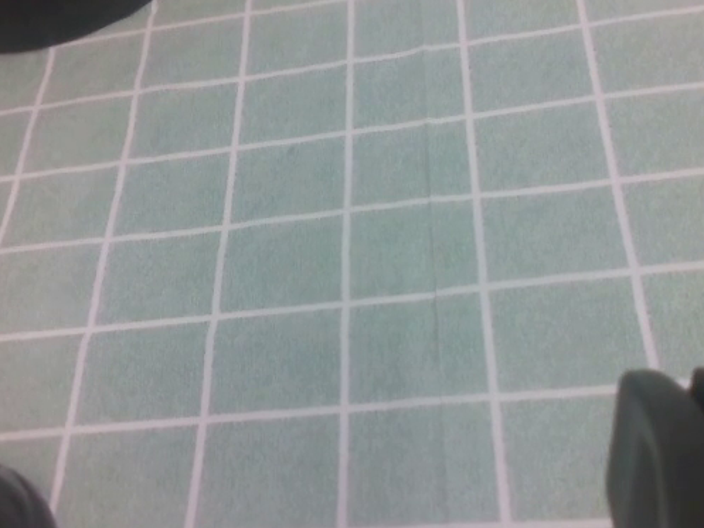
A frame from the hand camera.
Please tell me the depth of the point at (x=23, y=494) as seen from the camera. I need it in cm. The point at (x=23, y=494) sits about 28.2 cm away.
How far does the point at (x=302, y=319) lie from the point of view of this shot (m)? It's about 0.308 m away.
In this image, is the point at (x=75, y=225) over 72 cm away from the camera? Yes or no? No
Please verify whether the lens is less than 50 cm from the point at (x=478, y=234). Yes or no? Yes
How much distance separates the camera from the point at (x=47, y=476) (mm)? Somewhere near 296 mm.
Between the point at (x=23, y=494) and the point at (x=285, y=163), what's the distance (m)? Best guess: 0.157 m.
